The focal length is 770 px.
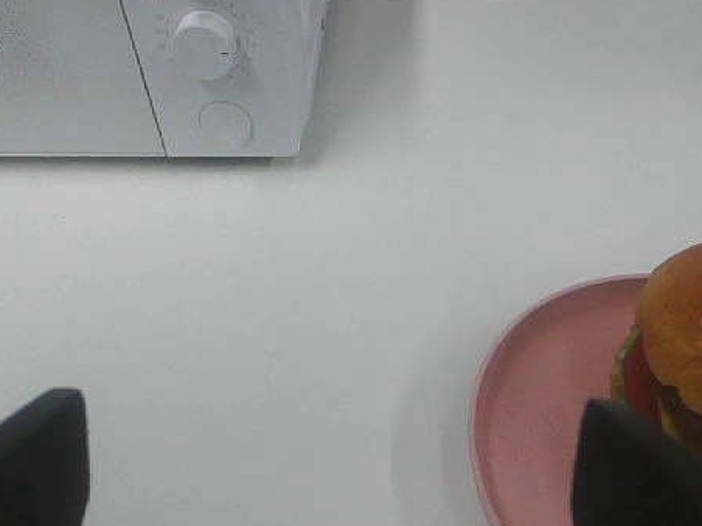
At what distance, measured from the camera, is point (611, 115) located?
538mm

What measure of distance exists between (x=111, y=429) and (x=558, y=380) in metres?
0.31

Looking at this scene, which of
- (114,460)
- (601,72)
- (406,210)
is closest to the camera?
(114,460)

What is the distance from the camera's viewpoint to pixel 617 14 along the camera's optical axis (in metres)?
0.62

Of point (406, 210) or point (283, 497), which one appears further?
point (406, 210)

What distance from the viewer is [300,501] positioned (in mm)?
373

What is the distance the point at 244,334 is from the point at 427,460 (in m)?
0.13

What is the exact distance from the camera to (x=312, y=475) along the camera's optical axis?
0.38 metres

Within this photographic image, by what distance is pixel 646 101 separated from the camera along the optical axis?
543 millimetres

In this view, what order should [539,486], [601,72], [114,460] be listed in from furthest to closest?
[601,72], [539,486], [114,460]

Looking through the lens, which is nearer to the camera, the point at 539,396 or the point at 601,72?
the point at 539,396

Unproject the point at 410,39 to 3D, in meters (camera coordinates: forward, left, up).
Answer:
(0.628, -0.048, 0.182)

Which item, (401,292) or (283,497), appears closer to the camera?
(283,497)

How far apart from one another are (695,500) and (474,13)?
607mm

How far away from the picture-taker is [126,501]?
381mm

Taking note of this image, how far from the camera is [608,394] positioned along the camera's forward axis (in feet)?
1.28

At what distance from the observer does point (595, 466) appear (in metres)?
0.12

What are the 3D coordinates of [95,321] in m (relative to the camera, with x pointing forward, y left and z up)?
(0.465, 0.153, -0.035)

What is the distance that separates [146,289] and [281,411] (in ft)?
0.42

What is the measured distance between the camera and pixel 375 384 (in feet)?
1.35

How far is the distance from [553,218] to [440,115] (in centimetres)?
12.8

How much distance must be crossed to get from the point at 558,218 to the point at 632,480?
0.39 m

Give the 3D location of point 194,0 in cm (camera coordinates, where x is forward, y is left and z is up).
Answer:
(43.7, 8.8, 14.9)
